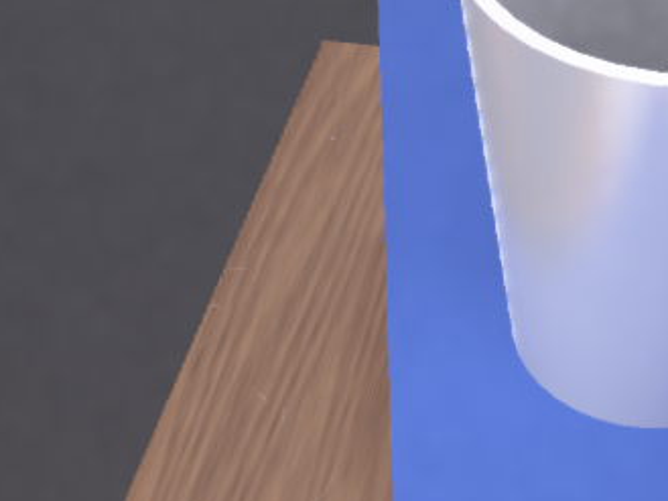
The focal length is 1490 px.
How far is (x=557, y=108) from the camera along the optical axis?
0.243 meters

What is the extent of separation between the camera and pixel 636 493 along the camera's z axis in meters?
0.293

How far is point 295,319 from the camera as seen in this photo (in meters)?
0.697

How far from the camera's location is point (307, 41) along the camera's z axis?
2.188m

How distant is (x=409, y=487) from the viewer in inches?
11.73

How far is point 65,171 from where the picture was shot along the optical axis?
202.0 cm
